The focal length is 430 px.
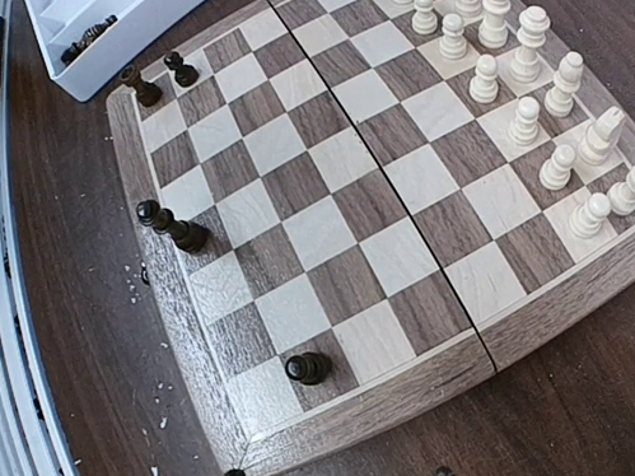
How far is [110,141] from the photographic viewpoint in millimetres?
314

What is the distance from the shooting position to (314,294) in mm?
207

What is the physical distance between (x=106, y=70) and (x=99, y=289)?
7.56 inches

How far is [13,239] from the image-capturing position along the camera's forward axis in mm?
316

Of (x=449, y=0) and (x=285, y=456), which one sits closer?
(x=285, y=456)

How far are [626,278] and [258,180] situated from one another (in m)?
0.198

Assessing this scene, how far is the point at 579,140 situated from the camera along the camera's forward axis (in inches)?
7.72

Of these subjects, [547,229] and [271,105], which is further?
[271,105]

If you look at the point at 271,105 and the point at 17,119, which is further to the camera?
the point at 17,119

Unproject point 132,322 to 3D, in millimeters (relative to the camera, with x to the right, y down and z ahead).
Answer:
(-119, 53, 258)

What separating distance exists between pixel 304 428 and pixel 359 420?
2.6cm

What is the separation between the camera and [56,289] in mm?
285

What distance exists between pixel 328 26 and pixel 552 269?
0.199m

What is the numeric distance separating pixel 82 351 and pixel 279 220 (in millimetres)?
172

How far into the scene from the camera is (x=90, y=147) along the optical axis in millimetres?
319

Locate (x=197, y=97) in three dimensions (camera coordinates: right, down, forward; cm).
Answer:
(-7.9, -9.3, 26.8)

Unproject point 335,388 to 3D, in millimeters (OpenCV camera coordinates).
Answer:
(8, 69, 191)

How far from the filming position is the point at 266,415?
0.195 metres

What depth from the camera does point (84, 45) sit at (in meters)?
0.351

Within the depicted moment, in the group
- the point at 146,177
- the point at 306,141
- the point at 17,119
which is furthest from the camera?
the point at 17,119

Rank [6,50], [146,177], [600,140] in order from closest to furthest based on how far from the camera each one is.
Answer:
[600,140]
[146,177]
[6,50]

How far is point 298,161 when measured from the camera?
0.763 feet

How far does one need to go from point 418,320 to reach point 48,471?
281 millimetres
